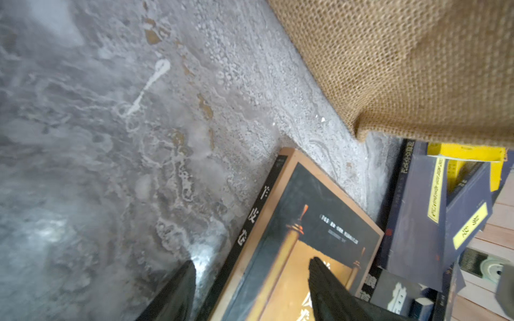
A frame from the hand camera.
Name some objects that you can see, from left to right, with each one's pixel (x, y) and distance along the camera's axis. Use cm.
- black book: [299, 215]; 11.2 cm
- black book: [384, 289]; 20.2 cm
- black book: [412, 249]; 20.5 cm
- brown burlap fabric: [434, 71]; 9.0 cm

